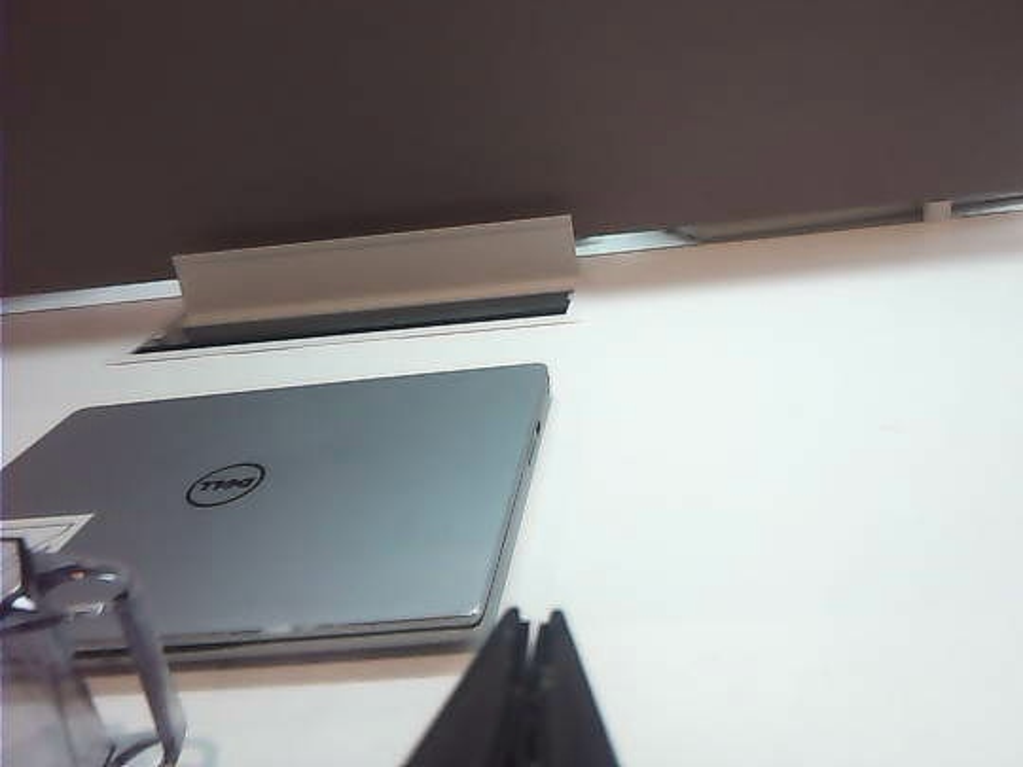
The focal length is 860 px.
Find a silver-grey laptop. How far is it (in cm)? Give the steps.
Location: (338, 516)
Edge pixels: (67, 544), (524, 500)
Span in the image = √((524 − 67)² + (544 − 500)²) = 459 px
Actual span ≈ 22.8 cm
Depth = focal length × actual span ÷ span in the image = 860 × 22.8 ÷ 459 = 42.7 cm
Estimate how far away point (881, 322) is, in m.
0.590
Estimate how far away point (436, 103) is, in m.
0.734
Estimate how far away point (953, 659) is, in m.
0.320
